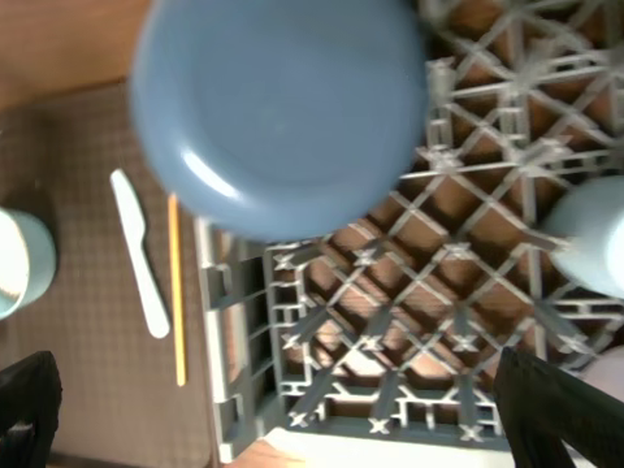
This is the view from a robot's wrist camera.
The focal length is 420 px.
So if I just push forward from here, do I pass within 1 in of the blue plate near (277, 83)? Answer yes or no.
no
The gripper tips — how far from the knife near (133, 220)? I need it in inches. Number only.
14.1
How far should I advance the hand so its fingertips are level with the blue plate? I need it in inches. Number only.
7.0
